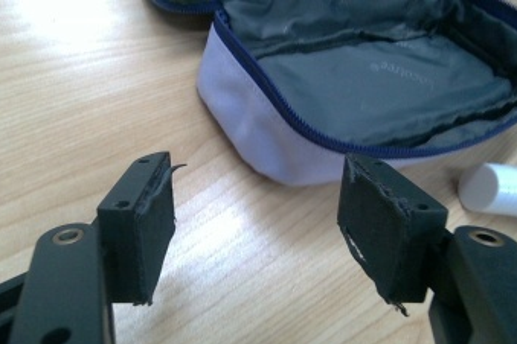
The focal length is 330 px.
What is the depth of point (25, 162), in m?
0.155
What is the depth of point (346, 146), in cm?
13.3
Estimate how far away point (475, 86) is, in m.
0.222
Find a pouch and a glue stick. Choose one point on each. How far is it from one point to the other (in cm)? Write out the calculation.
Pouch: pixel (371, 76), depth ≈ 22.0 cm
Glue stick: pixel (508, 191), depth ≈ 16.0 cm
Gap in the image plane ≈ 8.6 cm
Depth gap = 22.0 - 16.0 = 6.0 cm
Distance = sqrt(gap in the image plane^2 + depth gap^2) = sqrt(8.6^2 + 6.0^2) = 10.5 cm
